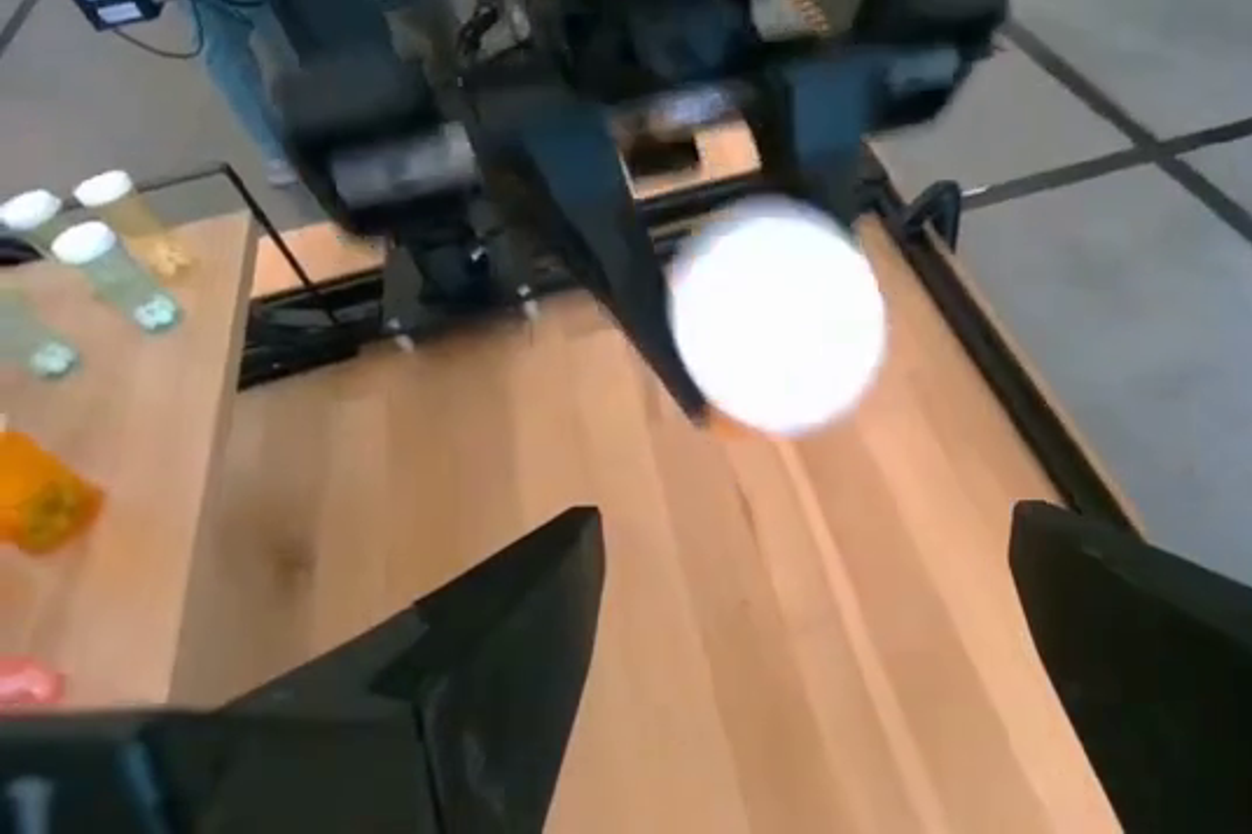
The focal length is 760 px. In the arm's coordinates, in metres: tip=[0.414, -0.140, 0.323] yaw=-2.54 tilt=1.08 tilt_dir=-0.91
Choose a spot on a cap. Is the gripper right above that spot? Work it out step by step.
Cap: pixel (778, 314)
Going straight down, the gripper lands: below the picture
Gap right in the picture ≈ -0.006 m
Gap up in the picture ≈ 0.062 m
Picture right, in the arm's axes = (cos(yaw), sin(yaw)) = (cos(-2.54), sin(-2.54)) = (-0.824, -0.566)
Picture up, in the arm's axes = (-sin(yaw), cos(yaw)) = (0.566, -0.824)
Move = gap right * picture right + gap up * picture up = -0.006 * (-0.824, -0.566) + 0.062 * (0.566, -0.824) = (0.040, -0.048) m
Target = tip + move = (0.414, -0.140) + (0.040, -0.048) = (0.454, -0.188) m
Distance to move = sqrt(0.040^2 + (-0.048)^2) = 0.062 m
Lined up (within 0.02 m)? 0.062 >= 0.02, so no
